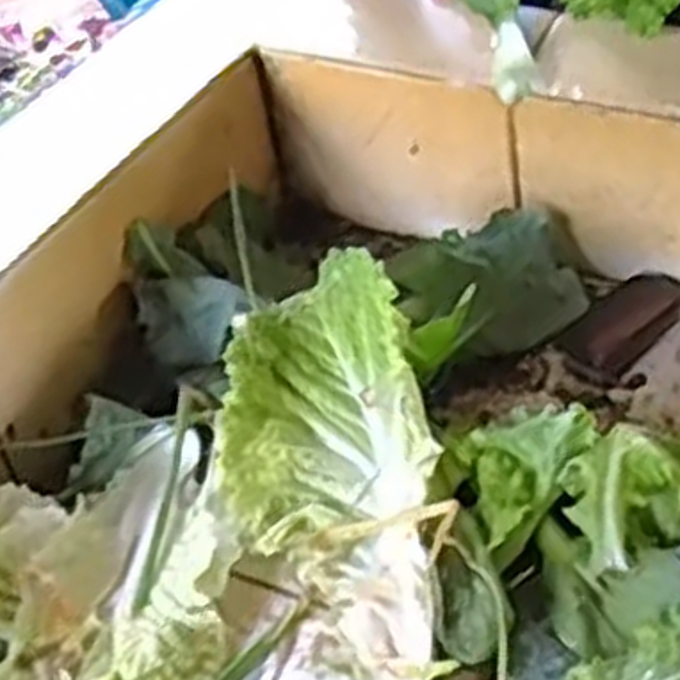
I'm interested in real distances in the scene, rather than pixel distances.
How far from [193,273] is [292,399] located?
0.128 metres

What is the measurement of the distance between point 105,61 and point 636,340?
1.295ft

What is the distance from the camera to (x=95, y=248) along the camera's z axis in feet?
2.560

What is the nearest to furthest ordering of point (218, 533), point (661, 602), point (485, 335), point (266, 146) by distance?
point (661, 602) → point (218, 533) → point (485, 335) → point (266, 146)

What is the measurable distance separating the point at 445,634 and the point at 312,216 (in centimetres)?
40.0

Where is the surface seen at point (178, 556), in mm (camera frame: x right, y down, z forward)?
(-85, 115, 699)

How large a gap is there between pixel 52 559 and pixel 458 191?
0.357 metres

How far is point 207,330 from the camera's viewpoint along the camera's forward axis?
2.629 feet

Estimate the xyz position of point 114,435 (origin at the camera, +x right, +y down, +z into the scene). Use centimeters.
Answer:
(-12.7, 5.3, 73.5)

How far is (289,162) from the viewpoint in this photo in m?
0.915

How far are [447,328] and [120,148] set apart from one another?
0.241 metres

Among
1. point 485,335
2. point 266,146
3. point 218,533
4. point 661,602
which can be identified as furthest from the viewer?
point 266,146

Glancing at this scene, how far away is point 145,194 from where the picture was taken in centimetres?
80.6

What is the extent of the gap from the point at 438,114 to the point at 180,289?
0.200 metres

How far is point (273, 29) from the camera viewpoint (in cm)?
87.2

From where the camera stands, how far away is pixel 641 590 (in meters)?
0.637

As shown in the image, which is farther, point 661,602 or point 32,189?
point 32,189

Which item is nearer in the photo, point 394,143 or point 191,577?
point 191,577

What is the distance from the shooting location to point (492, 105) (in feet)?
2.574

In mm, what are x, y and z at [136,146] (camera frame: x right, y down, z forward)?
(-128, -123, 799)

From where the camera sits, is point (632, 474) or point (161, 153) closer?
point (632, 474)

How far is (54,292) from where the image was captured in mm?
756

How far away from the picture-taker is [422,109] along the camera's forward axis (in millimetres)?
811
